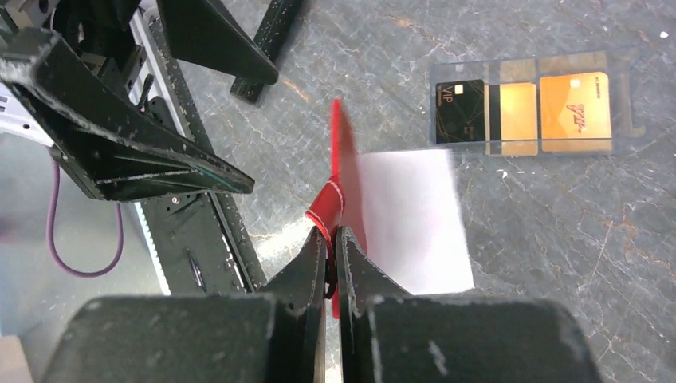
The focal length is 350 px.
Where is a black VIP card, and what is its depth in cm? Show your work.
Location: (461, 119)
Edges: (458, 81), (460, 141)
Apparent span = √((460 - 458)² + (141 - 81)²) = 60 px
Actual span ≈ 7.4 cm
Depth = focal length · actual span / apparent span = 350 · 7.4 / 60 = 43.2 cm
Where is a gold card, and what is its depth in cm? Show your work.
Location: (573, 93)
Edges: (574, 74), (577, 150)
Apparent span = √((577 - 574)² + (150 - 74)²) = 76 px
Actual span ≈ 8.7 cm
Depth = focal length · actual span / apparent span = 350 · 8.7 / 76 = 40.1 cm
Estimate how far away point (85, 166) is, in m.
0.160
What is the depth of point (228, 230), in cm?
50.0
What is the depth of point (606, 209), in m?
0.368
